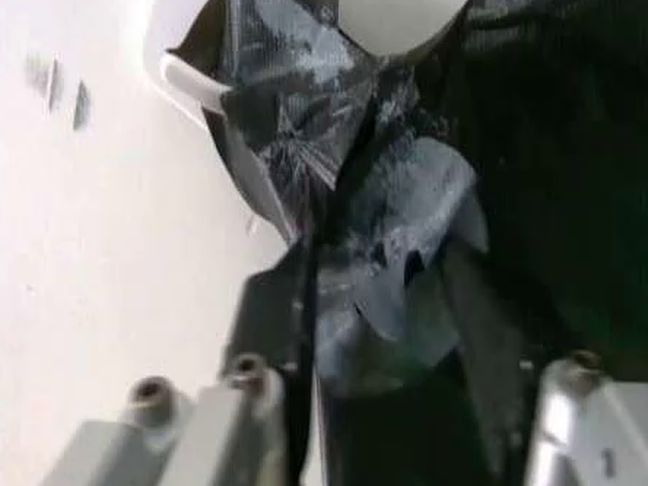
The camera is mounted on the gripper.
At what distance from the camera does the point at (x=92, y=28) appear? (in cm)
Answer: 19.1 cm
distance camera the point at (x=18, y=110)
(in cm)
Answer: 21.2 cm
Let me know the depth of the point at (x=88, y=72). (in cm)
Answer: 19.8 cm
